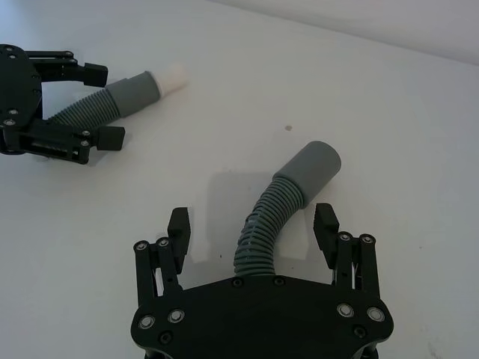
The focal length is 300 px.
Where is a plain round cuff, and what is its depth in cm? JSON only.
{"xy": [310, 168], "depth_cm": 17.7}
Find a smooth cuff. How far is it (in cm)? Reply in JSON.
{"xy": [135, 90], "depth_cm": 23.2}
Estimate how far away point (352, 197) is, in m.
0.20
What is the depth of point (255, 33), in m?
0.32
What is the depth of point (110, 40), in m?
0.31
